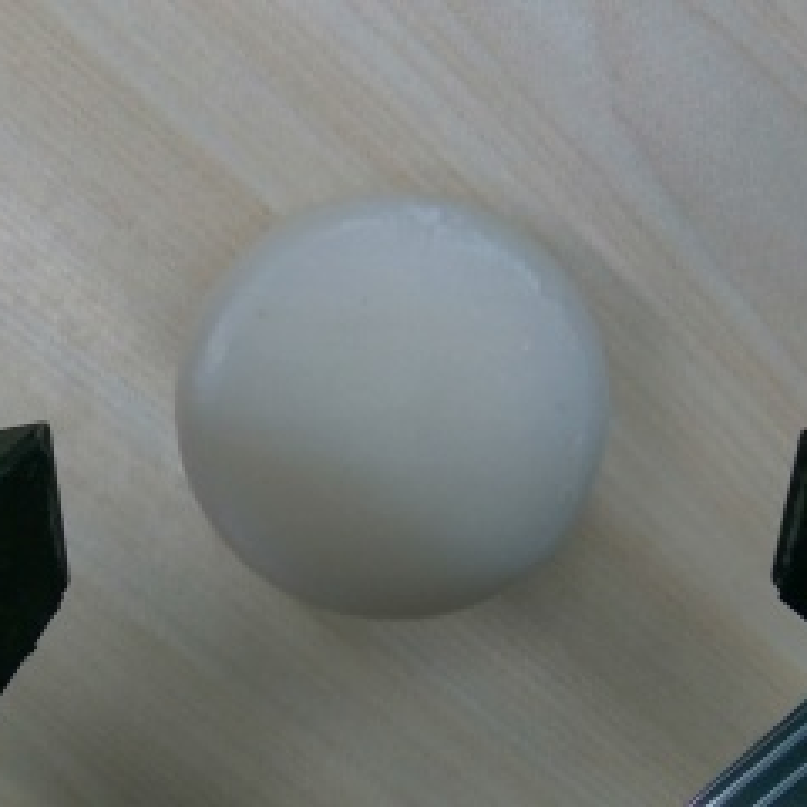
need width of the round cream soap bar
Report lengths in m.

0.062 metres.

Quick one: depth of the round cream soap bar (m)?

0.102 metres.

